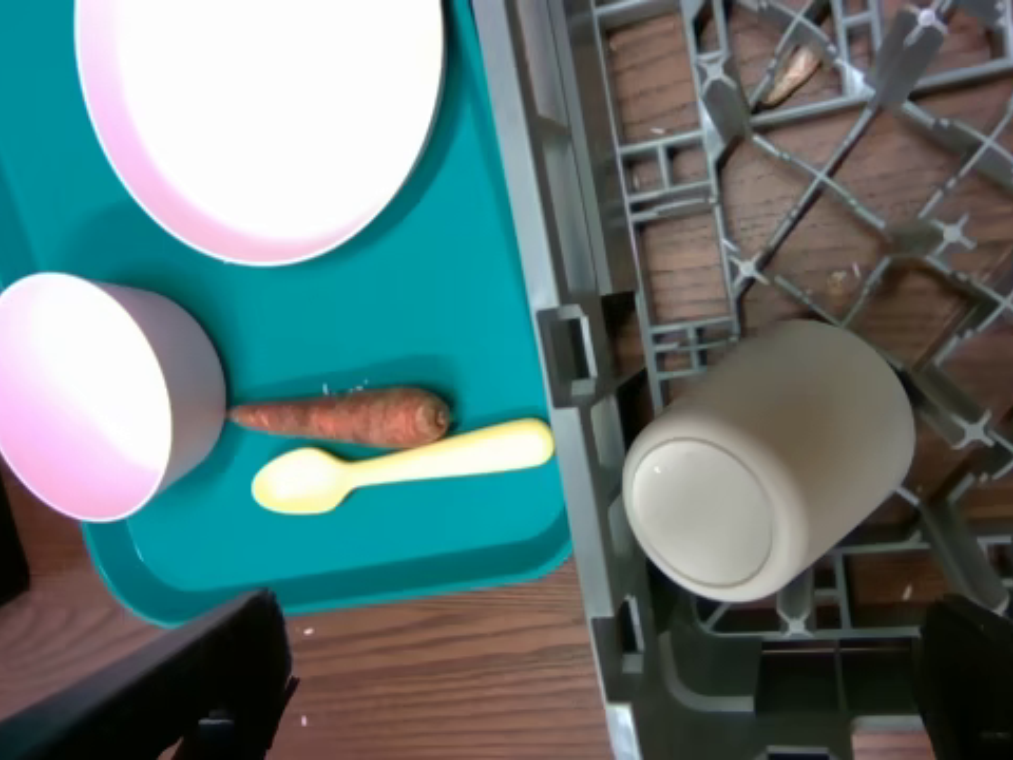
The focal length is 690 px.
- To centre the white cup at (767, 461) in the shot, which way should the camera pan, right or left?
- right
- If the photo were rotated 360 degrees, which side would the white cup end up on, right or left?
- right
